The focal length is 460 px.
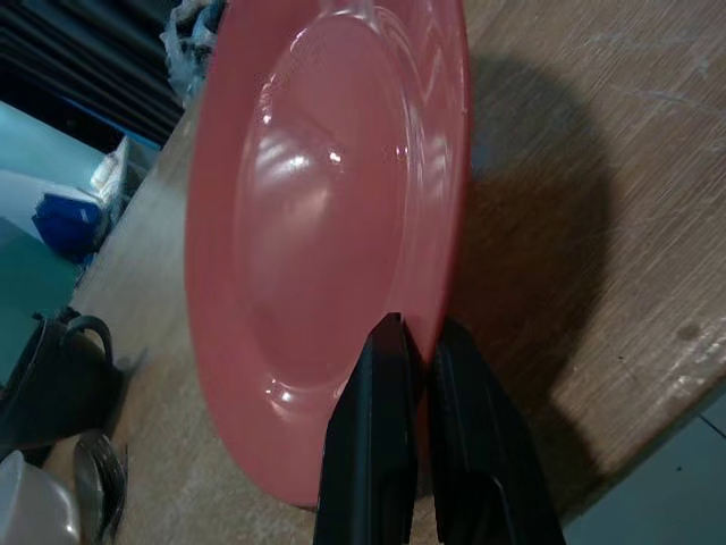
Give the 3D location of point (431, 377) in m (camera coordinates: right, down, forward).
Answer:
(0.012, 0.019, 0.085)

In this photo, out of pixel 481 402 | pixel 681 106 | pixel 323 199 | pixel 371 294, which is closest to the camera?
pixel 481 402

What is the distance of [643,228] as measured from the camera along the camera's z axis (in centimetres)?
9.7

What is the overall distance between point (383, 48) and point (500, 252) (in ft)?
0.248

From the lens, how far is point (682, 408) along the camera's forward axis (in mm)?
81

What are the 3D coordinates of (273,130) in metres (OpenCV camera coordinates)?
(-0.042, -0.065, 0.214)

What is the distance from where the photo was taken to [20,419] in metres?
0.305

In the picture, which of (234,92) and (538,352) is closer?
(538,352)

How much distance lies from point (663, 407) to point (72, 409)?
36.4cm

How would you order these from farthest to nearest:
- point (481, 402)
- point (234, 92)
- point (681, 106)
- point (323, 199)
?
point (234, 92) > point (323, 199) > point (681, 106) > point (481, 402)

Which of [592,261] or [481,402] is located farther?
[592,261]

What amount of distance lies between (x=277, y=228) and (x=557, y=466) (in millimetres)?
141

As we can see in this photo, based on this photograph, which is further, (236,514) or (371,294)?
(236,514)

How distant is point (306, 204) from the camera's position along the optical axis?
0.180m

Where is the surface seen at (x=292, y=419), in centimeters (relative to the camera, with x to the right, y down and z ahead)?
(-2.4, 5.0, 15.6)

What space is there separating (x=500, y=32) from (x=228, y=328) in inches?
6.40

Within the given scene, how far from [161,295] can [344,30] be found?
27.0cm

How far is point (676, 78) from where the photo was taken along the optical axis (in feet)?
0.344

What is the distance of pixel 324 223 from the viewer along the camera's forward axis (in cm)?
16.5

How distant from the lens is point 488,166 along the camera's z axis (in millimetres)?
140

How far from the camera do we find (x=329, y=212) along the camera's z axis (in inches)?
6.46

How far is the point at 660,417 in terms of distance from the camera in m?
0.083

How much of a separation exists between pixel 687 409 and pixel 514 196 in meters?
0.066
